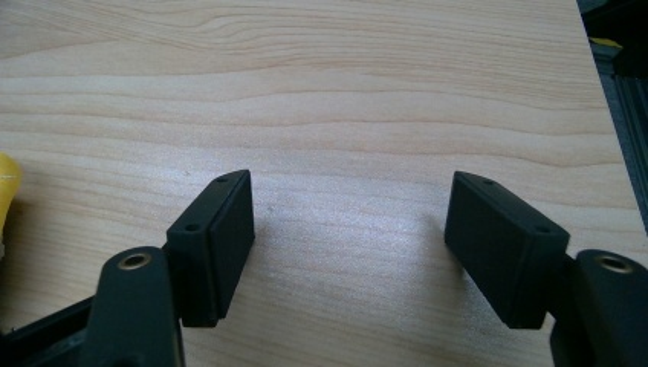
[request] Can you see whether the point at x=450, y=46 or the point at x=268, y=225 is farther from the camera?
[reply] The point at x=450, y=46.
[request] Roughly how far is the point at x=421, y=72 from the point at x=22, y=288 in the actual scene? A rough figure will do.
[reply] About 162 mm.
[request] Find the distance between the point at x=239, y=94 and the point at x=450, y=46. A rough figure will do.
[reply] About 98 mm.
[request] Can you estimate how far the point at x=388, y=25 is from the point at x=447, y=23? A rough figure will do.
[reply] About 28 mm.
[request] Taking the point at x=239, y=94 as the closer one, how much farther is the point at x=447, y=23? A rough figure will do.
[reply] About 23 mm.
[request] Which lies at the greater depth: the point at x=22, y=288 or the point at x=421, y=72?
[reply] The point at x=421, y=72.
